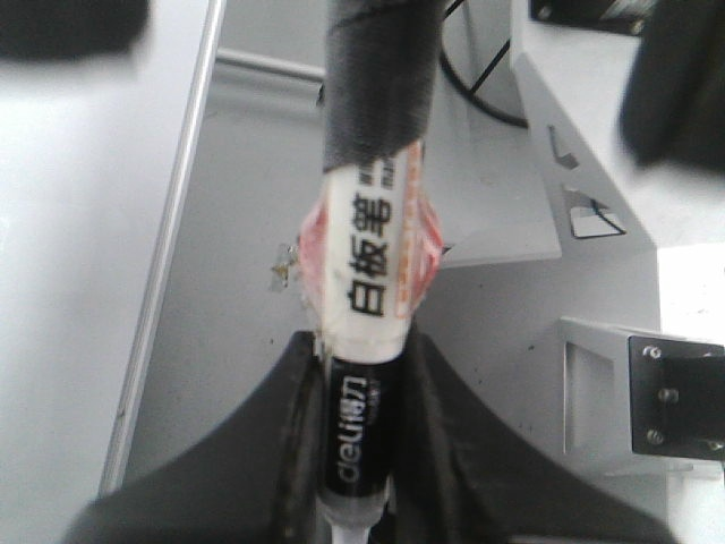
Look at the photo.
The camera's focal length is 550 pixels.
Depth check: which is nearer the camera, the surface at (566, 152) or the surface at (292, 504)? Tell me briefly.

The surface at (292, 504).

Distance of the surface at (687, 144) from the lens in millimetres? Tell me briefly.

About 129 millimetres from the camera.

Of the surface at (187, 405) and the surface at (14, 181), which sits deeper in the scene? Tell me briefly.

That's the surface at (187, 405).

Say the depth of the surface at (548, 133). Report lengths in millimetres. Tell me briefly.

Somewhere near 466 millimetres.

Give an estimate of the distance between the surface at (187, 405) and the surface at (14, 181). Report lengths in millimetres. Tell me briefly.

They're about 820 millimetres apart.

